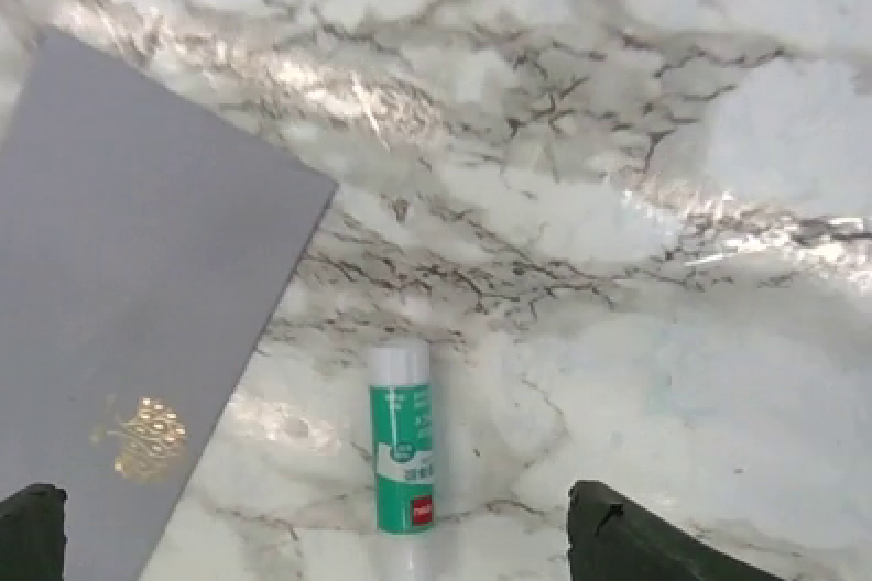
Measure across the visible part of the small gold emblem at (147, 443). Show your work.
Actual span ≈ 3.2 cm
Opposite edges: (106, 402), (171, 467)
Apparent span = √((171 - 106)² + (467 - 402)²) = 92 px
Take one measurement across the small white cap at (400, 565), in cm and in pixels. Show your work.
Actual span ≈ 1.9 cm
Opposite edges: (379, 565), (434, 565)
Apparent span = 434 - 379 = 55 px
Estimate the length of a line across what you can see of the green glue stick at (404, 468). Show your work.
Actual span ≈ 1.8 cm
Opposite edges: (375, 470), (432, 467)
Apparent span = √((432 - 375)² + (470 - 467)²) = 57 px
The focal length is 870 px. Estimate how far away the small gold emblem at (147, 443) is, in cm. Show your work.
Distance = focal length · actual span / apparent span = 870 · 3.2 / 92 = 30.3 cm
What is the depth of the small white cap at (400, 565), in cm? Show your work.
Distance = focal length · actual span / apparent span = 870 · 1.9 / 55 = 30.1 cm
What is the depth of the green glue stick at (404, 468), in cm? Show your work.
Distance = focal length · actual span / apparent span = 870 · 1.8 / 57 = 27.5 cm
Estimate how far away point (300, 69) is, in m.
0.271
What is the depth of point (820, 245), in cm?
25.3
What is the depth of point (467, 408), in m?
0.282
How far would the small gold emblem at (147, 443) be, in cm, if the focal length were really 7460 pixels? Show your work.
Distance = focal length · actual span / apparent span = 7460 · 3.2 / 92 = 259.5 cm
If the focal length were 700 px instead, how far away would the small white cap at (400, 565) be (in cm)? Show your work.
Distance = focal length · actual span / apparent span = 700 · 1.9 / 55 = 24.2 cm
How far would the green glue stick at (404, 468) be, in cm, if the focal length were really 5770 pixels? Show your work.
Distance = focal length · actual span / apparent span = 5770 · 1.8 / 57 = 182.2 cm
